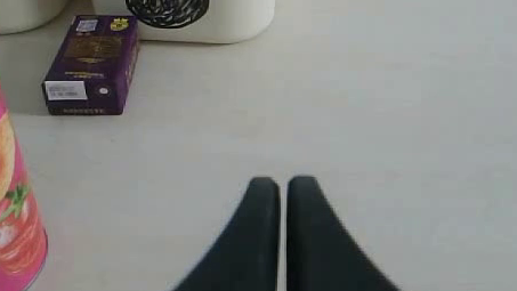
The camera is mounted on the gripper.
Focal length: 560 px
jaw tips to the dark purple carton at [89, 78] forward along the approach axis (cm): 25.7
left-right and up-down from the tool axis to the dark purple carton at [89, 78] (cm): 13.4 to the left, then 7.1 down
